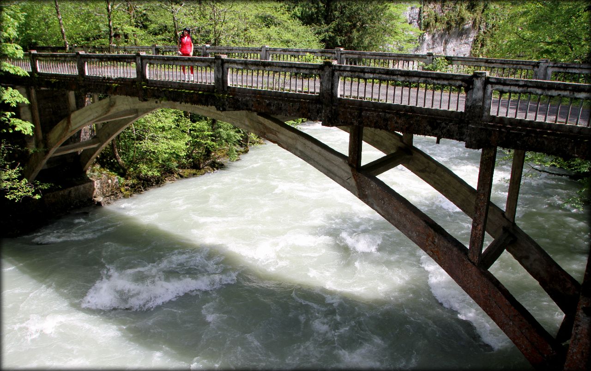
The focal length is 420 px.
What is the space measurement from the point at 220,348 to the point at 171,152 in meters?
11.5

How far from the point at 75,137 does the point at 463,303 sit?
14.6 metres

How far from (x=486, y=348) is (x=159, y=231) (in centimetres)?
993

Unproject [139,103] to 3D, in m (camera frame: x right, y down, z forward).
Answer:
(-4.24, -2.24, 11.41)

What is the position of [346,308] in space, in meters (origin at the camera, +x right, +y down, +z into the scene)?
(1.18, 2.88, 9.81)

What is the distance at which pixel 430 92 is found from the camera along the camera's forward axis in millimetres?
9820

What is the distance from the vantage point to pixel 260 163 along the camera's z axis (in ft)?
67.5

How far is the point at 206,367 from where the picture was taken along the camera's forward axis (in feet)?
26.5

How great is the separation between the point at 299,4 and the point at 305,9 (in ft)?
5.00

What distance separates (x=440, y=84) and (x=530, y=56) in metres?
12.1

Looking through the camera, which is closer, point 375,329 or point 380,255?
point 375,329

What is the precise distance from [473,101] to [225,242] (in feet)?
29.9

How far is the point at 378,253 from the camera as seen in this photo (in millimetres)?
12312

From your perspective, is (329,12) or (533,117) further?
(329,12)

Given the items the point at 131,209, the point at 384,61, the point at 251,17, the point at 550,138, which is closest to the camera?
the point at 550,138

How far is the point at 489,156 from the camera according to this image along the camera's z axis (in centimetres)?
557

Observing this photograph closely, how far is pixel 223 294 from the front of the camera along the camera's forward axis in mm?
10391

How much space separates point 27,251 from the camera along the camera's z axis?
40.2 ft

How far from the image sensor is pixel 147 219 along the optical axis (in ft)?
47.7

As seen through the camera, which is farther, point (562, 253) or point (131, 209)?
point (131, 209)

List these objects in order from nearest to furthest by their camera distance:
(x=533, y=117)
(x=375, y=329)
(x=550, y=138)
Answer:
(x=550, y=138), (x=533, y=117), (x=375, y=329)

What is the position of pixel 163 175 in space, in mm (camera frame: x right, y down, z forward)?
(-5687, -447, 18078)

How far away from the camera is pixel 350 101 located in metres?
6.71
